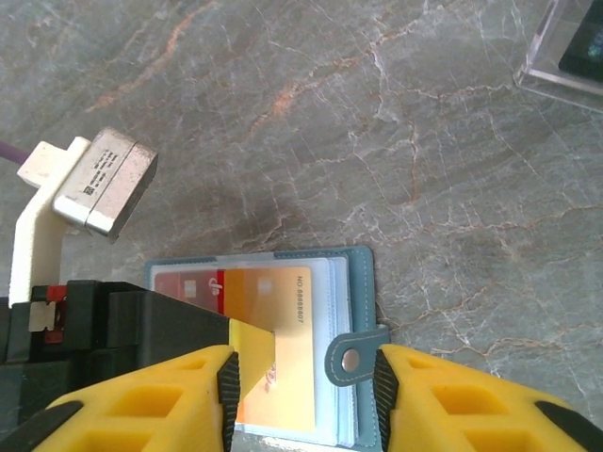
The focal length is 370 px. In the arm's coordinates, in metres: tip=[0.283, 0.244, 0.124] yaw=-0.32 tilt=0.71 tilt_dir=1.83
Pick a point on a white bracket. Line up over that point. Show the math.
White bracket: at (38, 235)
Spot straight below the gripper: (396, 314)
Gap right in the image ≈ -0.103 m
Gap up in the image ≈ 0.035 m
Image right, in the arm's axes = (cos(yaw), sin(yaw)) = (cos(-0.32), sin(-0.32)) = (0.949, -0.315)
Image up, in the arm's axes = (-sin(yaw), cos(yaw)) = (0.315, 0.949)
Move = gap right × image right + gap up × image up = -0.103 × (0.949, -0.315) + 0.035 × (0.315, 0.949) = (-0.087, 0.066) m
Goal = tip + move = (0.283, 0.244) + (-0.087, 0.066) = (0.196, 0.310) m
Distance to move = √((-0.087)² + 0.066²) = 0.109 m
Already lined up (within 0.02 m)? 0.109 ≥ 0.02, so no
